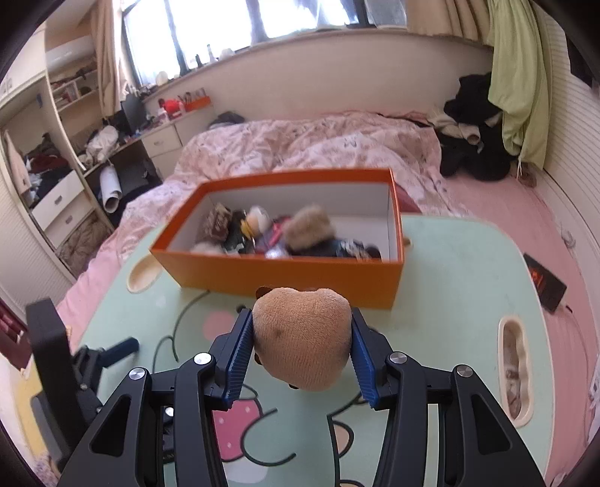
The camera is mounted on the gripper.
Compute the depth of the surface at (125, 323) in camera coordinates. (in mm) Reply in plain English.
I'd estimate 228 millimeters.
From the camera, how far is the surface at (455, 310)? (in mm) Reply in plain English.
About 173 millimeters.
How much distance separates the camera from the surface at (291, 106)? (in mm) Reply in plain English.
It's about 1213 millimeters away.
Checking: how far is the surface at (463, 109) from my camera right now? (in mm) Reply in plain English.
Estimated at 753 millimeters.
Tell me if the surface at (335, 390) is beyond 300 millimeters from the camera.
No.
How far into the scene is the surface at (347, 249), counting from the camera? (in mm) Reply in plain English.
Roughly 169 millimeters from the viewpoint.
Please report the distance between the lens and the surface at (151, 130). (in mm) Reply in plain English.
1124 millimeters from the camera.
